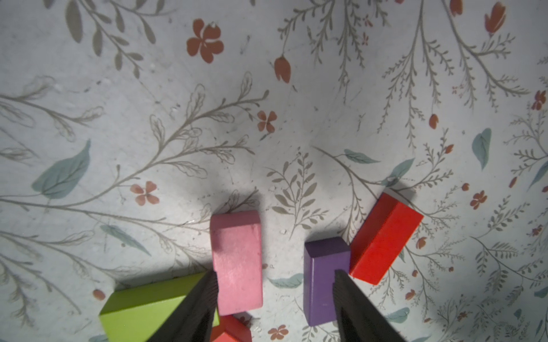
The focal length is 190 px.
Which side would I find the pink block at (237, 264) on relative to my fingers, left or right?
Left.

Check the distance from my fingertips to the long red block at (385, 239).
Approx. 8.6 cm.

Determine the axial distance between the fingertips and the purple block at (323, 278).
Approx. 2.3 cm.

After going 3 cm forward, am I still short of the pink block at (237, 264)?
No.

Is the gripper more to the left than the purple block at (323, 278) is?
Yes.

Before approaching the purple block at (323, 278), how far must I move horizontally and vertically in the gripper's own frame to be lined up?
Right 3.4 cm and down 3.2 cm.

